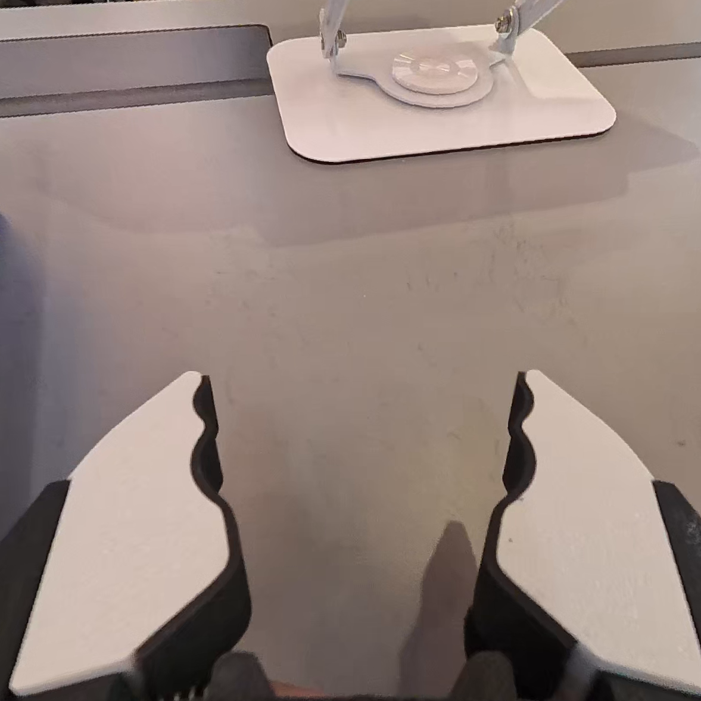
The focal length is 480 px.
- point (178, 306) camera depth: 240 millimeters
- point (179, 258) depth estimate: 261 millimeters
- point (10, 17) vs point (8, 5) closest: Point (10, 17)
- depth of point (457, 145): 320 millimeters
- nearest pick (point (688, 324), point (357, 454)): Point (357, 454)
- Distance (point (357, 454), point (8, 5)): 2894 millimeters
